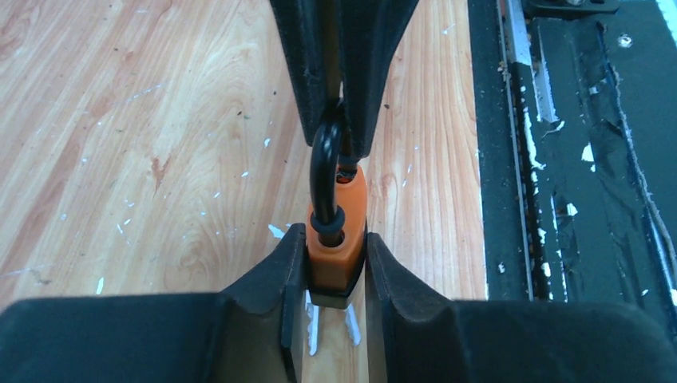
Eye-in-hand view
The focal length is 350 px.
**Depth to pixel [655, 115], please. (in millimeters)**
About 227 millimeters.

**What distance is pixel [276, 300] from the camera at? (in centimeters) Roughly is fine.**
Approximately 8 centimeters.

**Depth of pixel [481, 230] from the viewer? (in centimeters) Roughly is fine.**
Somewhere near 20 centimeters.

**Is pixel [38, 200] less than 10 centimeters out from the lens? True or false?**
False

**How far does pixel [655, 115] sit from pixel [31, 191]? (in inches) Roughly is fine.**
It comes to 16 inches.

